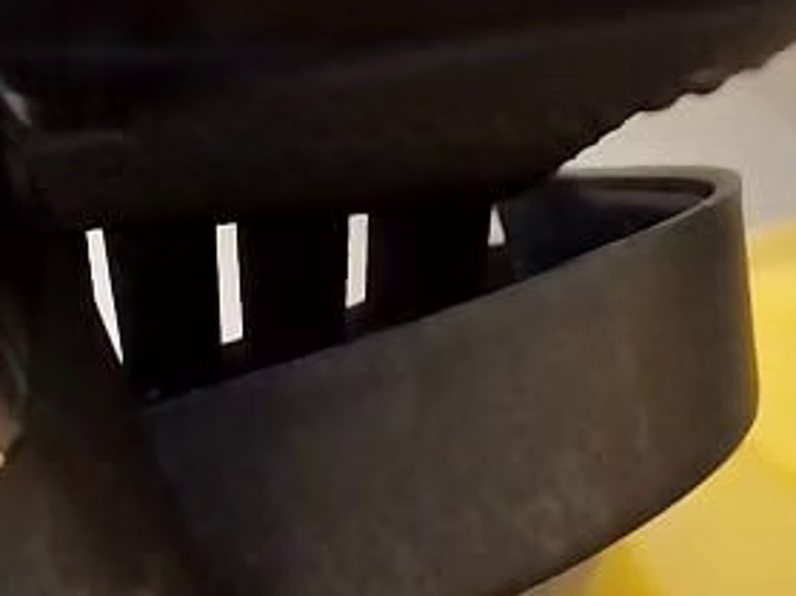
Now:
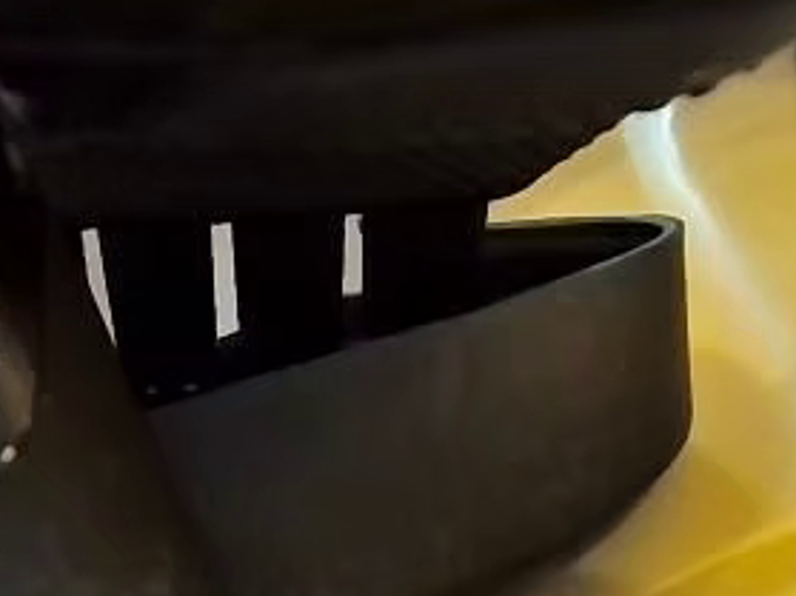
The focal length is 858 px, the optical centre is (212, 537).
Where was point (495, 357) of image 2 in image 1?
moved
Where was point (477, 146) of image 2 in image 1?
on the gripper
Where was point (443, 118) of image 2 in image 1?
on the gripper
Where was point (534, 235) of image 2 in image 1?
on the gripper
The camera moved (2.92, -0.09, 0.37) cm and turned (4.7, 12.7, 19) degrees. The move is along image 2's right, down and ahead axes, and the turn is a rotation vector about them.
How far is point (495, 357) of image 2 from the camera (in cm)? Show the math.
Same point in image 1: it moved, so can't triangulate
Estimated depth: about 8.6 cm
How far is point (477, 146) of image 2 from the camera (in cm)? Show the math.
Same point in image 1: it moves with the camera, so can't triangulate
Estimated depth: about 6.6 cm
